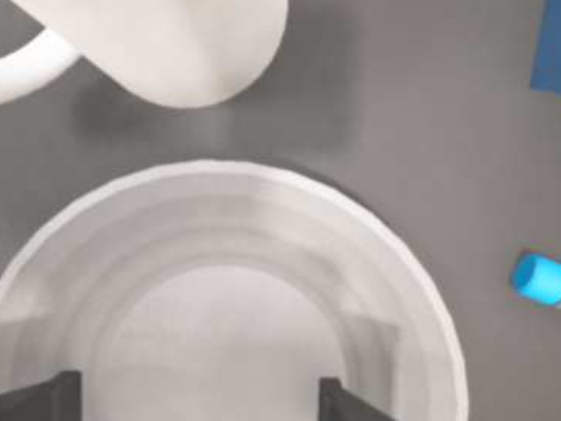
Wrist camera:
Depth estimate for the plate at 223,309, please. Use millimeters. Return JSON. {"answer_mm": 146}
Estimate depth: the spot at pixel 458,169. Use millimeters. Return JSON. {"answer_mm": 150}
Taking the mug at 123,19 as the closer one, how much farther is the spot at pixel 348,62, in millimeters? Return JSON. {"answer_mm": 68}
What's the depth of the spot at pixel 43,134 in this frame, in millimeters? Return JSON. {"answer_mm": 151}
How far off is the spot at pixel 96,182 from whoever took this picture, in millimeters? Return JSON. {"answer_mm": 151}
what depth is the spot at pixel 140,281 at
Use millimeters. Return JSON. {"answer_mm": 144}
Where along the depth axis is the spot at pixel 209,131, counting from the camera, in millimeters? Return JSON. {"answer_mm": 151}
